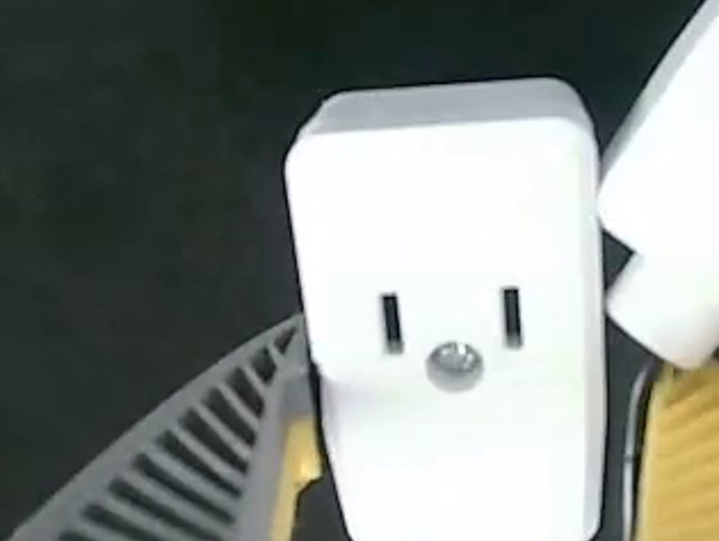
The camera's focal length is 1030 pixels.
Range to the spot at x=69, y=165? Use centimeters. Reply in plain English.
The z-distance from the camera to the spot at x=69, y=165 is 16.9 centimetres.

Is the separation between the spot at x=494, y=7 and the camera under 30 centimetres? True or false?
true

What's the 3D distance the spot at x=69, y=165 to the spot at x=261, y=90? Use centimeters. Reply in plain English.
The direct distance between the spot at x=69, y=165 and the spot at x=261, y=90 works out to 3.5 centimetres.

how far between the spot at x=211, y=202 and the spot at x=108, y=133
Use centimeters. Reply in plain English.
In the real scene, the spot at x=211, y=202 and the spot at x=108, y=133 are separated by 1.9 centimetres, point to point.

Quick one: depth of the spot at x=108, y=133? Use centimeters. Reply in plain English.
From where the picture was taken, the spot at x=108, y=133 is about 16.5 centimetres away.

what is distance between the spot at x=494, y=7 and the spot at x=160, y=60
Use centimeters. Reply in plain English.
In the real scene, the spot at x=494, y=7 and the spot at x=160, y=60 are separated by 5.2 centimetres, point to point.

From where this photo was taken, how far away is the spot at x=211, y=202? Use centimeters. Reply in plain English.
From where the picture was taken, the spot at x=211, y=202 is about 16.5 centimetres away.

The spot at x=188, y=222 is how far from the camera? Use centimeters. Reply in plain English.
The estimated depth of the spot at x=188, y=222 from the camera is 16.8 centimetres.

